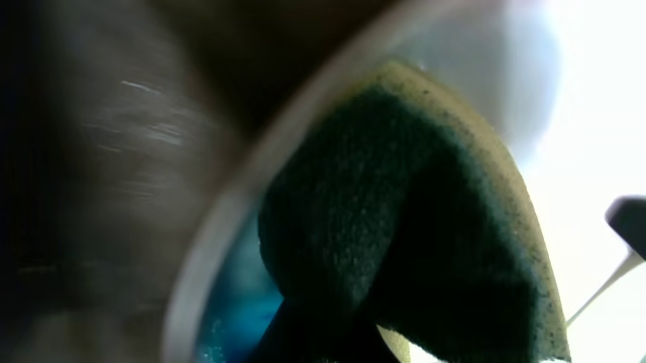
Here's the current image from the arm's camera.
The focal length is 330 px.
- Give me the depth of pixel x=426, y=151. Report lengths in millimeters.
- 71 mm
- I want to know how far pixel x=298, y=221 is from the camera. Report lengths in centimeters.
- 6.8 cm
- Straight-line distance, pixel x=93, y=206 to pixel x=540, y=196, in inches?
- 5.6 in
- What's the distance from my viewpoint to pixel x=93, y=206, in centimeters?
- 6.4 cm
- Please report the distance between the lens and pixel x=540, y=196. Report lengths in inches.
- 4.9 in
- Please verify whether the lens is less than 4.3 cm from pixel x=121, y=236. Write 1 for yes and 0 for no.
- 0
